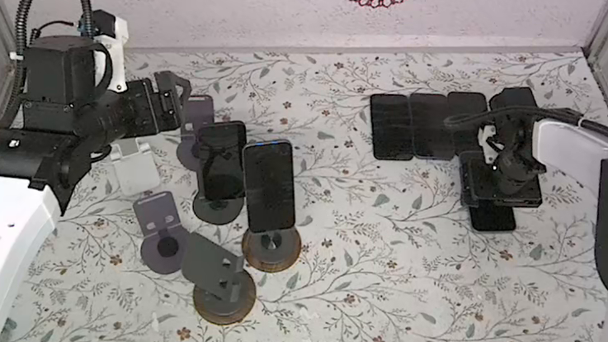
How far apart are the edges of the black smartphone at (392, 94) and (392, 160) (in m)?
0.142
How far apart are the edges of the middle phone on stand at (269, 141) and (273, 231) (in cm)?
14.3
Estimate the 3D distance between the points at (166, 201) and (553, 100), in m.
0.754
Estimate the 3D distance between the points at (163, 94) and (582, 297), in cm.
69.3
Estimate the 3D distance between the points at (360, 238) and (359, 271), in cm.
5.6
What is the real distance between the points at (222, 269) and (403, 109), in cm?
47.5
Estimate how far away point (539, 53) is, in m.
1.248
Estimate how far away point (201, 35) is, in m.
1.267
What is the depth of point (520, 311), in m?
0.907
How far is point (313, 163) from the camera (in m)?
1.069
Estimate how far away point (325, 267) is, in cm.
94.6
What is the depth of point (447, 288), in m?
0.923
